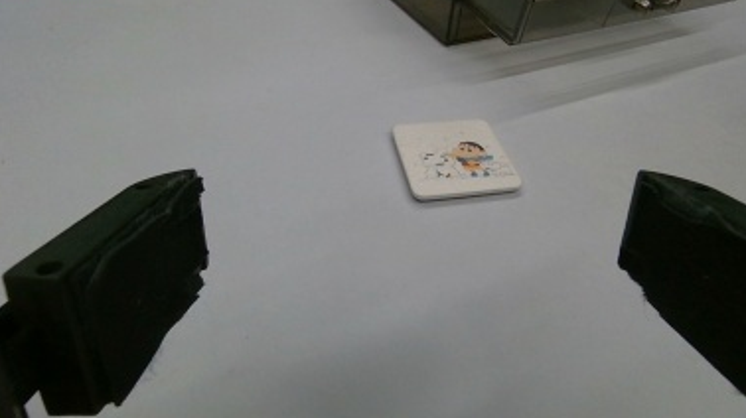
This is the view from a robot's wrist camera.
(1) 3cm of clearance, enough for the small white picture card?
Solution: no
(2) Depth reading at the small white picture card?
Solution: It's roughly 22.4cm from the lens.
